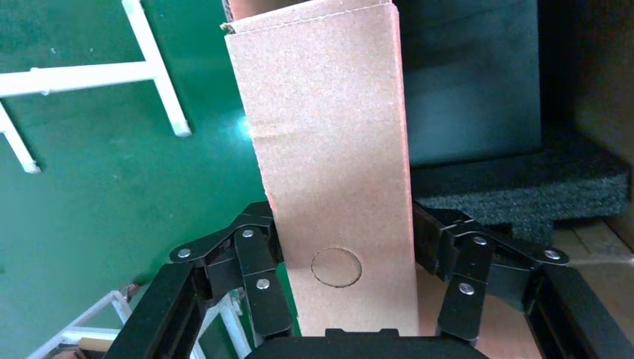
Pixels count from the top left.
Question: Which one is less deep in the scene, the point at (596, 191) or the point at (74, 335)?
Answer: point at (596, 191)

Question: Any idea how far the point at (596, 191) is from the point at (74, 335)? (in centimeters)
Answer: 179

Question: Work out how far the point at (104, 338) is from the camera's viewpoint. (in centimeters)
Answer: 130

